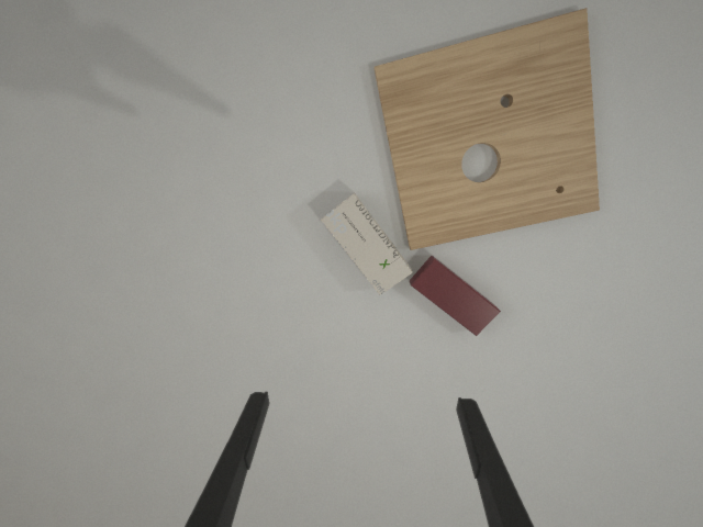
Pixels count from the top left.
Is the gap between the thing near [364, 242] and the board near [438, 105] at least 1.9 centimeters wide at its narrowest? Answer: No.
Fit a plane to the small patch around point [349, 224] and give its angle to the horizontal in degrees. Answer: 0
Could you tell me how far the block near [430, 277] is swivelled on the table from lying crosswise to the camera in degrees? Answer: 38
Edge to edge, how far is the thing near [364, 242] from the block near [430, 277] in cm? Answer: 0.8
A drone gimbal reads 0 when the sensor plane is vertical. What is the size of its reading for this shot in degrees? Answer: 75
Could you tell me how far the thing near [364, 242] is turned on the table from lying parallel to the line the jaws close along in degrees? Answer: 52
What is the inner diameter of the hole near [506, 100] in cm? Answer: 1.0
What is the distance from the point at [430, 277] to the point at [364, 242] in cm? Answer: 6.7
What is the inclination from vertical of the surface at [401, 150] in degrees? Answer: 90
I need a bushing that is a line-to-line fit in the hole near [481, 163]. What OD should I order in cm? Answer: 3.2
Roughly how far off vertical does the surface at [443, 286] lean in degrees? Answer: 90
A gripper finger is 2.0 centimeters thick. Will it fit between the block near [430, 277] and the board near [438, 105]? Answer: No.
